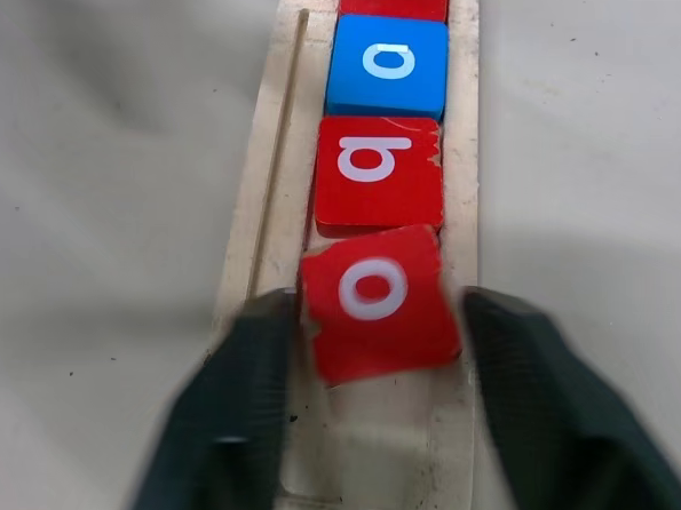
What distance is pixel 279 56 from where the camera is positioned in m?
0.135

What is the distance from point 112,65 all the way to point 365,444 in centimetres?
13.4

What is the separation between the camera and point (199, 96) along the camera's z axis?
0.135 metres

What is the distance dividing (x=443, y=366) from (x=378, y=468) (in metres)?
0.026

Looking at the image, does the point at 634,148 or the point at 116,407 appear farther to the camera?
the point at 634,148

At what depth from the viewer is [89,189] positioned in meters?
0.124

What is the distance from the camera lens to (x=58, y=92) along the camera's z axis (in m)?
0.136

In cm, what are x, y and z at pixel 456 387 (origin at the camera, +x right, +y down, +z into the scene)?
(2.6, 2.9, 10.0)

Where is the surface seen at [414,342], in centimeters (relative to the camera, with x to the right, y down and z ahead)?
(1.6, 1.9, 9.7)

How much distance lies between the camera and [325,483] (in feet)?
0.314

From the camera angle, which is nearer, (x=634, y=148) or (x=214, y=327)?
(x=214, y=327)

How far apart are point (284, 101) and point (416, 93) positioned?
3.8 centimetres

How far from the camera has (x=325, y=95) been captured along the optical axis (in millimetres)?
125

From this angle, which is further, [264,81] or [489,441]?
[264,81]

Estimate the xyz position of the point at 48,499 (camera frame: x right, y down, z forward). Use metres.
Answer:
(-0.064, 0.053, 0.096)

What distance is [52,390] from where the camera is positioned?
0.342ft

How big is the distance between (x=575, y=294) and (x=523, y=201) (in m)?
0.028

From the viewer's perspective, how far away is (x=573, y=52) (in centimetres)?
14.4

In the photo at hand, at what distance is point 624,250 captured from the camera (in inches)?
4.64

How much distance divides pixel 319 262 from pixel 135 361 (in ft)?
0.165

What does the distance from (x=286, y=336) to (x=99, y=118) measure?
0.094 m
